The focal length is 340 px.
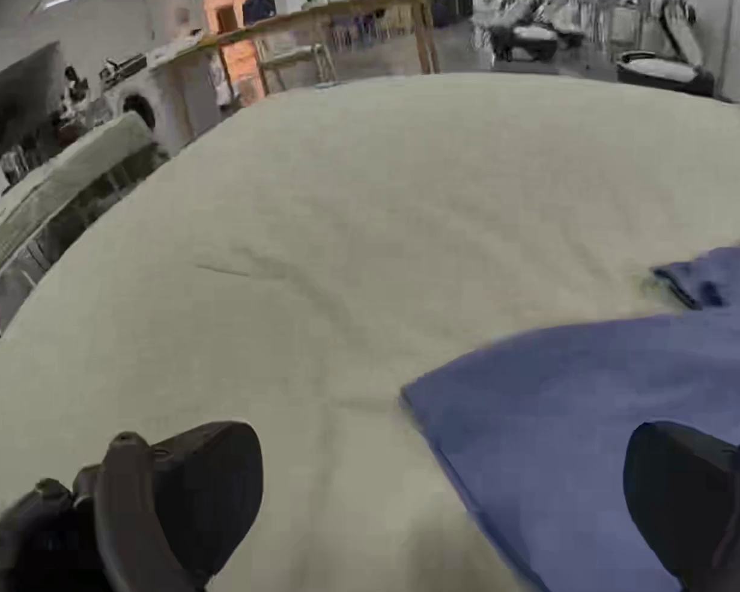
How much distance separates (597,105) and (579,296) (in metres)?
0.466

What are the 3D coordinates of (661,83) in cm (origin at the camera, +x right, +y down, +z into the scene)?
(179.5, -135.9, 131.3)

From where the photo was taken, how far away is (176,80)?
177.5 cm

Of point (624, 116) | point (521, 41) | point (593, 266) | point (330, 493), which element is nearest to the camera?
point (330, 493)

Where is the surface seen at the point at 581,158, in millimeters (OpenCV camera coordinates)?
(236, -155, 313)

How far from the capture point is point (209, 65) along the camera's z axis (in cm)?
193.1

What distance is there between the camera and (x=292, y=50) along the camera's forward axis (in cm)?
237.9

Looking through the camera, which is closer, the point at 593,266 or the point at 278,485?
the point at 278,485

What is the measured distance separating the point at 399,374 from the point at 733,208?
1.278 feet

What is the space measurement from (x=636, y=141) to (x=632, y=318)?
0.329 metres

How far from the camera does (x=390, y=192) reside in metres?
0.329

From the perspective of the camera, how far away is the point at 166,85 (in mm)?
1754

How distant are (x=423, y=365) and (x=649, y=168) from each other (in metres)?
0.351

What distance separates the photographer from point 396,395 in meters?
0.188

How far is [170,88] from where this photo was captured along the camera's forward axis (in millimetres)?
1788

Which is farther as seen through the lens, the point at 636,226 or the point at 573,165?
the point at 573,165

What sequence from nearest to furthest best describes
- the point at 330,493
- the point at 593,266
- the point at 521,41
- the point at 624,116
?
the point at 330,493 < the point at 593,266 < the point at 624,116 < the point at 521,41

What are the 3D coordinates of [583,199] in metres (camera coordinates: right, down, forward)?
(0.196, -0.088, 0.264)

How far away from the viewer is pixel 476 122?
16.63 inches

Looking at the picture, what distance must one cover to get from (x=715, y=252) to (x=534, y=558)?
27.8 centimetres

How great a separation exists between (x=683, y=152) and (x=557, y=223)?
29.1 cm

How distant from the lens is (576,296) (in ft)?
0.651

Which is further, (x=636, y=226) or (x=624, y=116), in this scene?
(x=624, y=116)
